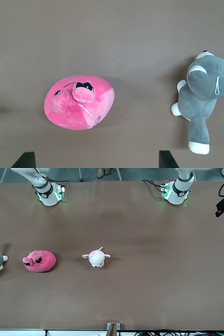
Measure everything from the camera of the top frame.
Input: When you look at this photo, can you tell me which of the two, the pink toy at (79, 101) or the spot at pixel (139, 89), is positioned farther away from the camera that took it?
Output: The spot at pixel (139, 89) lies farther out.
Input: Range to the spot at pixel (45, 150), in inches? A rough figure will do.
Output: The spot at pixel (45, 150) sits about 26 in away.
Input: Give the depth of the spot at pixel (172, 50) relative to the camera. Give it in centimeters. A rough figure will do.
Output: Maybe 65 cm.
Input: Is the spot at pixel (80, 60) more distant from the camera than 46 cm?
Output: Yes.
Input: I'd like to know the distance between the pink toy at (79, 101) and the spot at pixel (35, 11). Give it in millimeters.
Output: Approximately 354 mm.
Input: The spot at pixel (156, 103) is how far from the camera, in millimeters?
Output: About 657 mm.
